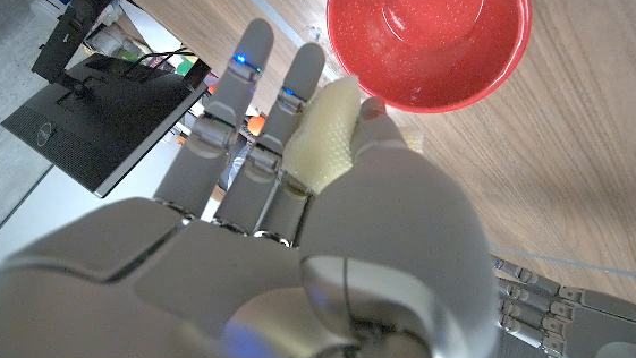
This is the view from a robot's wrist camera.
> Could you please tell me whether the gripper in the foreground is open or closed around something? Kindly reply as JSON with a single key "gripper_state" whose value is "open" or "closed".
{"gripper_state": "closed"}
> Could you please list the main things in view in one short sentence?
In view are a grey robotic hand holding a pale yellow textured item, a red bowl, a wood-look tabletop, a black monitor and part of another robotic hand.
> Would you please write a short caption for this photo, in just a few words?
Robot hand holding pale item near red bowl
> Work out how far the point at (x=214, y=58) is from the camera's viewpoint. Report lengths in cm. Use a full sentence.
The point at (x=214, y=58) appears at a camera distance of 48.9 centimetres.
